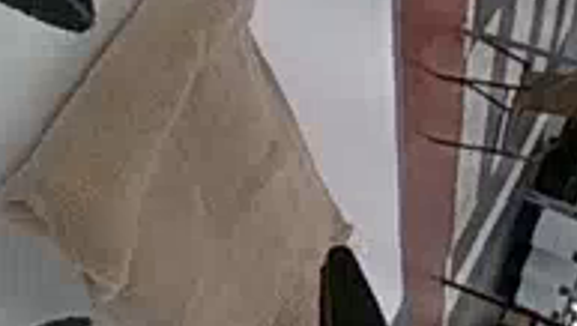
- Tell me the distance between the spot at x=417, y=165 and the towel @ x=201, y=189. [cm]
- 360.9 cm
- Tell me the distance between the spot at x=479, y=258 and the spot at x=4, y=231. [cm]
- 722.0 cm
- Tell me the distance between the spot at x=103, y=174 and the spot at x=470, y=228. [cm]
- 610.3 cm
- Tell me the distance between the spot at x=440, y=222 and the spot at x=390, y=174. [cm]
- 438.9 cm
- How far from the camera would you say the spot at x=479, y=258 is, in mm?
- 7084 mm
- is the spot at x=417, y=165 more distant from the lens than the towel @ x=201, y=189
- yes
